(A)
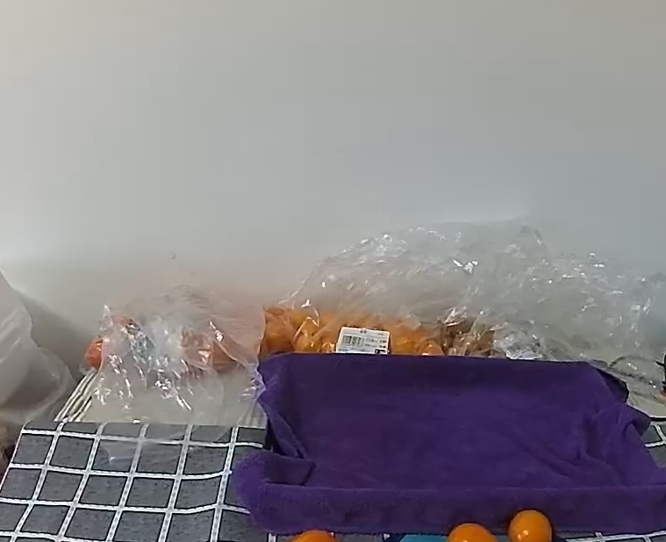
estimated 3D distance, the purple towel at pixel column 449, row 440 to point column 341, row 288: 23.7 cm
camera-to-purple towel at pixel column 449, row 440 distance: 45.6 cm
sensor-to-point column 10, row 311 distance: 58.4 cm
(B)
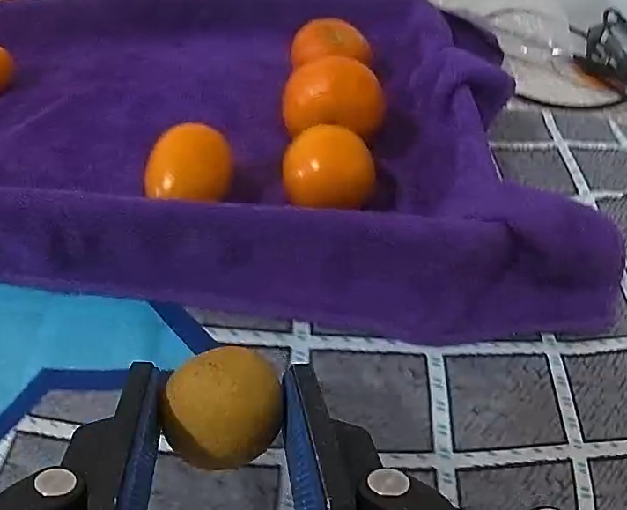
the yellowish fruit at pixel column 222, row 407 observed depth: 10.4 cm
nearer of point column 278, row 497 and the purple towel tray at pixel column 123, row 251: point column 278, row 497
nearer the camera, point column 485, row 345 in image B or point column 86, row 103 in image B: point column 485, row 345 in image B
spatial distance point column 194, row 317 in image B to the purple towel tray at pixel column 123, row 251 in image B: 3.1 cm
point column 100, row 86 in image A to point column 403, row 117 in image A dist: 37.4 cm
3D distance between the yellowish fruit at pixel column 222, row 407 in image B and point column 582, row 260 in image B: 12.8 cm
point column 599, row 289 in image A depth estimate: 59.3 cm
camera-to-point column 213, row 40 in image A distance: 60.3 cm
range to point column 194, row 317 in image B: 17.1 cm
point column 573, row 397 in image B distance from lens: 15.6 cm
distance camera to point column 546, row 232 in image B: 16.0 cm
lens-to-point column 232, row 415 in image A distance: 48.0 cm
